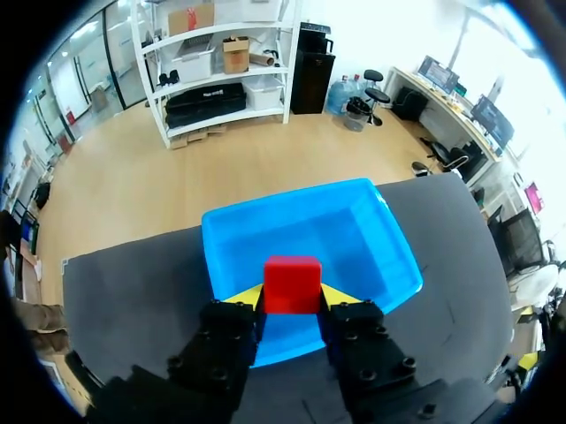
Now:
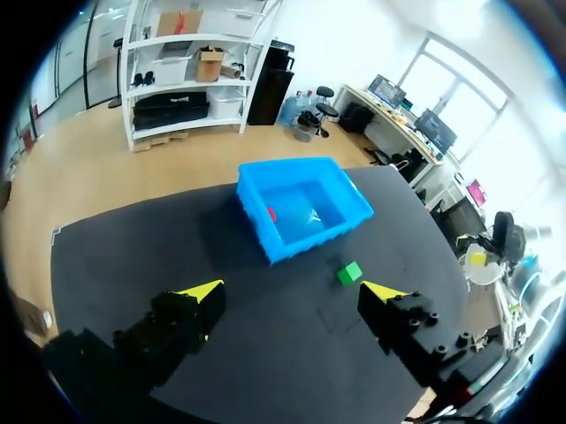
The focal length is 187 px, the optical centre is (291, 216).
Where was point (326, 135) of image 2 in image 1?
[379, 123]
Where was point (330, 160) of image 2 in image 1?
[367, 183]
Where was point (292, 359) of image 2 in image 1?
out of view
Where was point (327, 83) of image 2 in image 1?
[373, 66]
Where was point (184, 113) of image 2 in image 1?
[219, 107]
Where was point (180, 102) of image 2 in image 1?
[214, 95]
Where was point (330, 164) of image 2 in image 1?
[366, 190]
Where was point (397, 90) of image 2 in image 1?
[449, 73]
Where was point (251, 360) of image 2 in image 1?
out of view
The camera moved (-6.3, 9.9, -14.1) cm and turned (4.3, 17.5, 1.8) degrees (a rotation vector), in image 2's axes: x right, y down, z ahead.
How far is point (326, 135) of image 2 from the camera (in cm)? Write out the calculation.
Match in image 1: (379, 123)
Lens distortion: too large to triangulate
Estimated depth ≈ 225.2 cm
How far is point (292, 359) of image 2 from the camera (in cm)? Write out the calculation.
Match in image 1: out of view, so can't triangulate
Estimated depth ≈ 21.1 cm
